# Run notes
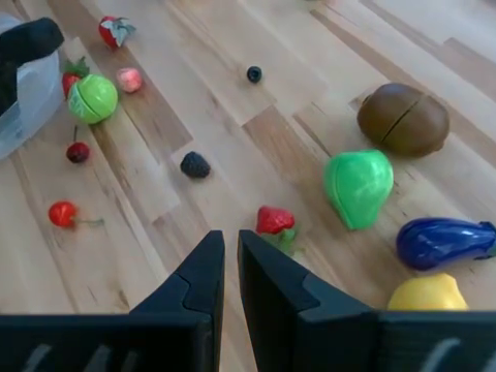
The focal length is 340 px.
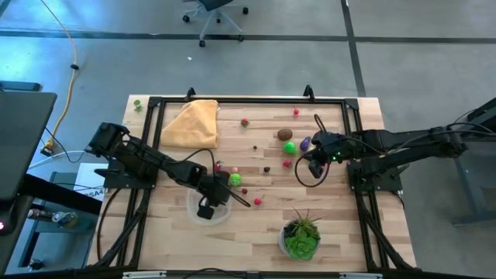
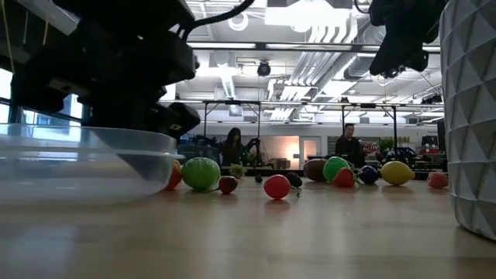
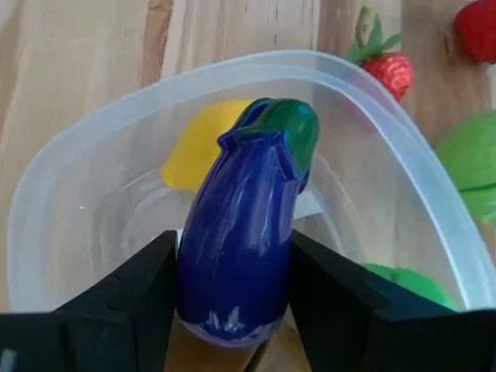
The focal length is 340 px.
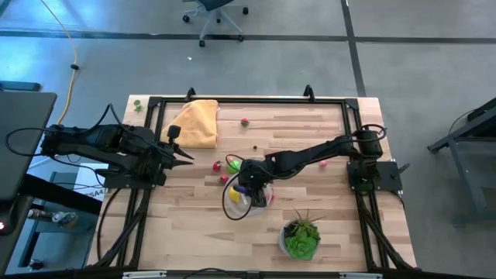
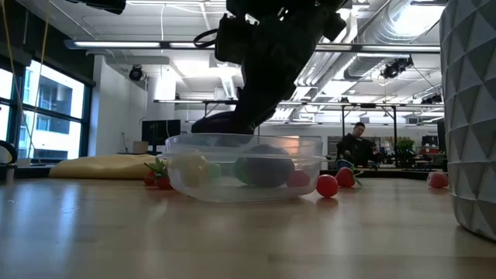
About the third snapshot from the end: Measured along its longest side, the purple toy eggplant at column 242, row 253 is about 7 cm.
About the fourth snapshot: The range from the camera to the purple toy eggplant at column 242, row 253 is 8 cm.
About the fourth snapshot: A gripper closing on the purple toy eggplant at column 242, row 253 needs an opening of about 3 cm.
